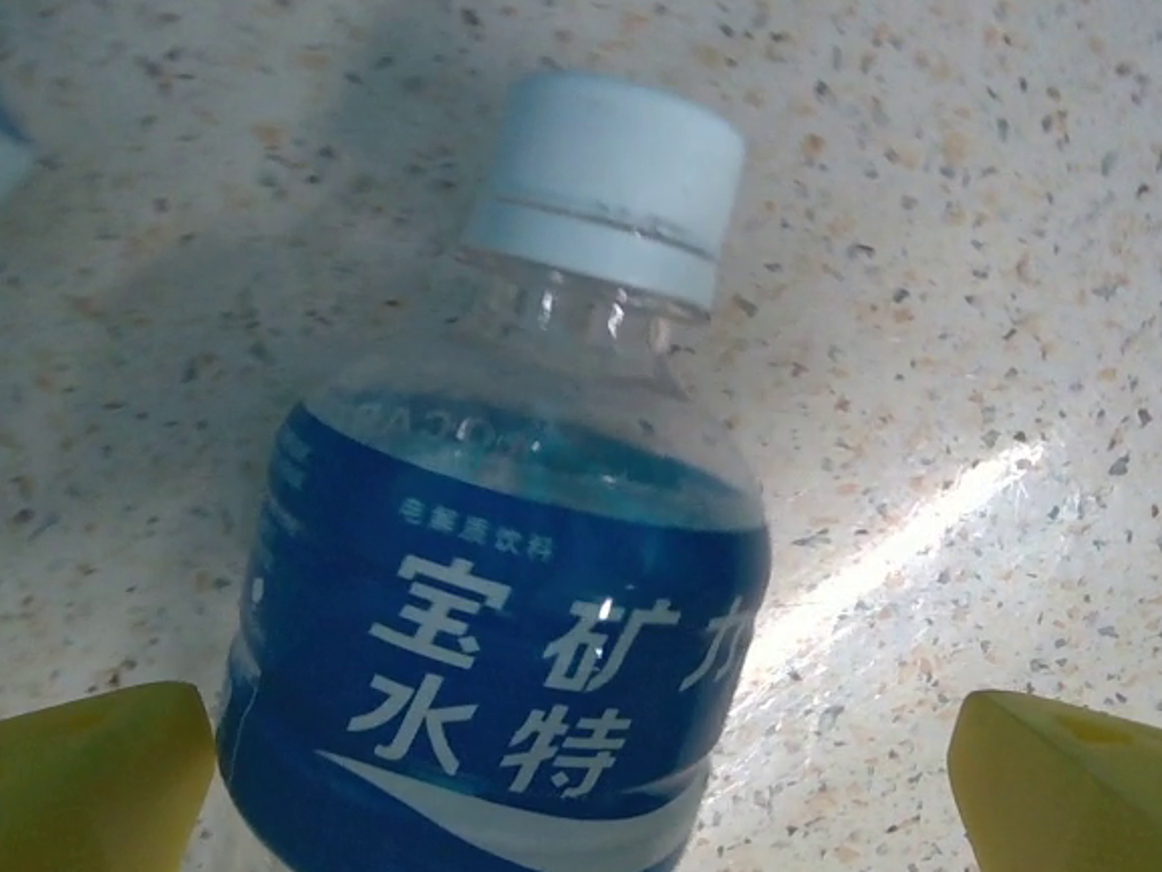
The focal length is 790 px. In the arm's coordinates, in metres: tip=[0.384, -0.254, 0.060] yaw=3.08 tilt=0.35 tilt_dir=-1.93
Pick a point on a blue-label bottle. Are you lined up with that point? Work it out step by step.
Blue-label bottle: pixel (498, 703)
Spot straight below the gripper: (578, 727)
Gap right in the picture ≈ -0.010 m
Gap up in the picture ≈ 0.011 m
Picture right, in the arm's axes = (cos(yaw), sin(yaw)) = (cos(3.08), sin(3.08)) = (-0.998, 0.062)
Picture up, in the arm's axes = (-sin(yaw), cos(yaw)) = (-0.062, -0.998)
Move = gap right × picture right + gap up × picture up = -0.010 × (-0.998, 0.062) + 0.011 × (-0.062, -0.998) = (0.009, -0.012) m
Target = tip + move = (0.384, -0.254) + (0.009, -0.012) = (0.393, -0.266) m
Distance to move = √(0.009² + (-0.012)²) = 0.015 m
Lined up (within 0.02 m)? 0.015 < 0.02, so yes
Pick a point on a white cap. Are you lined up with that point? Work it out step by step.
White cap: pixel (605, 180)
Spot straight below the gripper: (578, 727)
Gap right in the picture ≈ 0.002 m
Gap up in the picture ≈ 0.062 m
Picture right, in the arm's axes = (cos(yaw), sin(yaw)) = (cos(3.08), sin(3.08)) = (-0.998, 0.062)
Picture up, in the arm's axes = (-sin(yaw), cos(yaw)) = (-0.062, -0.998)
Move = gap right × picture right + gap up × picture up = 0.002 × (-0.998, 0.062) + 0.062 × (-0.062, -0.998) = (-0.006, -0.062) m
Target = tip + move = (0.384, -0.254) + (-0.006, -0.062) = (0.378, -0.316) m
Distance to move = √((-0.006)² + (-0.062)²) = 0.062 m
Lined up (within 0.02 m)? 0.062 ≥ 0.02, so no
